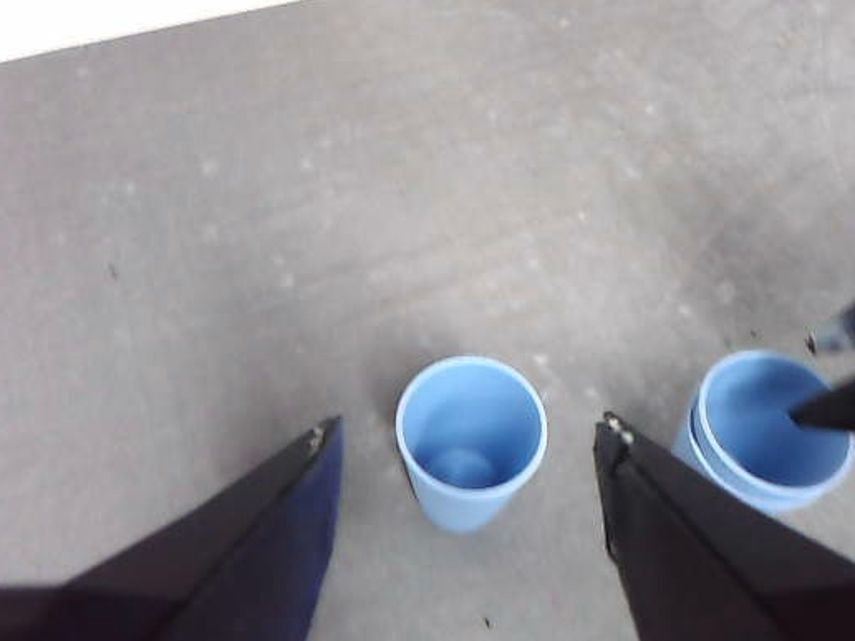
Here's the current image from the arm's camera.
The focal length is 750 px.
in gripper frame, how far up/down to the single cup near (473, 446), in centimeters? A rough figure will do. Down: 21 centimeters.
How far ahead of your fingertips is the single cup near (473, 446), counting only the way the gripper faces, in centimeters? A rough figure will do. Approx. 33 centimeters.
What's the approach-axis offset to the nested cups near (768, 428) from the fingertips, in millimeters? Approx. 294 millimeters.
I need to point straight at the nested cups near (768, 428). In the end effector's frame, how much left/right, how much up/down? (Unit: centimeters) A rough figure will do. Right: 18 centimeters, down: 17 centimeters.
